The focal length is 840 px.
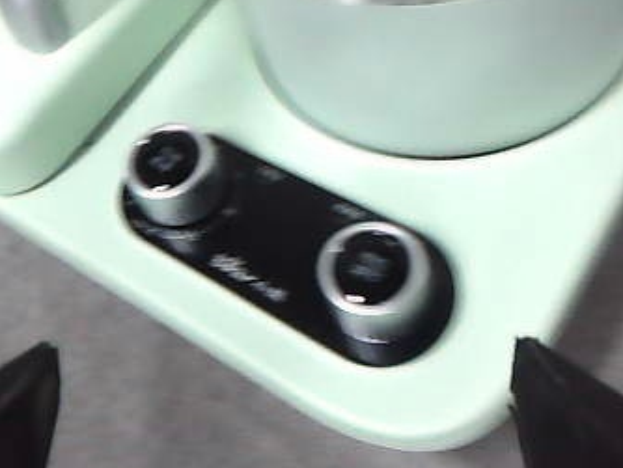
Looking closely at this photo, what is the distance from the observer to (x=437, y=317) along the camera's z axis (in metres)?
0.272

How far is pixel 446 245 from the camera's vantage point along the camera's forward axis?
28.6 centimetres

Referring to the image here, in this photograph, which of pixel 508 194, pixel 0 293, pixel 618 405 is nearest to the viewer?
pixel 618 405

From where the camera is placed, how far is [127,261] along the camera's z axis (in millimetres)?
305

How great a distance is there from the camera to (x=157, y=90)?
342 millimetres

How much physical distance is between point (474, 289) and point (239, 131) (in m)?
0.110

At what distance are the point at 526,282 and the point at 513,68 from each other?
0.069 metres

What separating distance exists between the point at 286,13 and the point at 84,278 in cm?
16.7

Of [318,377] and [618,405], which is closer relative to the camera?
[618,405]

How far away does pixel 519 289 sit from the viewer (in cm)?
27.4

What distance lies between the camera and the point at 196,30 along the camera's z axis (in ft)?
1.161

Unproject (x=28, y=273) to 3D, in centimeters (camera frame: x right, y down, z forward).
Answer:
(-12.7, 1.8, 37.7)

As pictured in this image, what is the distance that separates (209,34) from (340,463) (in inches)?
7.11

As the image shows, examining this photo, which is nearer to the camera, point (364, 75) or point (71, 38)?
point (364, 75)

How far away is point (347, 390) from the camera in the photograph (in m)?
0.268

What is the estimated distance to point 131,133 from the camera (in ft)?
1.093

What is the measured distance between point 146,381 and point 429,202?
137mm

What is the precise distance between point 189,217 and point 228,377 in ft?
0.238

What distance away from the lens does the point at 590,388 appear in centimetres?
10.7

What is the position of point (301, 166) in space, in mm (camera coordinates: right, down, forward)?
(-4, -25, 313)

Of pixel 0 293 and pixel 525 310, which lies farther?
pixel 0 293

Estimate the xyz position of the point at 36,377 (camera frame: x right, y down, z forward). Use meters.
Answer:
(-0.036, 0.019, 0.112)

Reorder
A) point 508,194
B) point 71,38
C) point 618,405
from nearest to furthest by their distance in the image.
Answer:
point 618,405 → point 508,194 → point 71,38
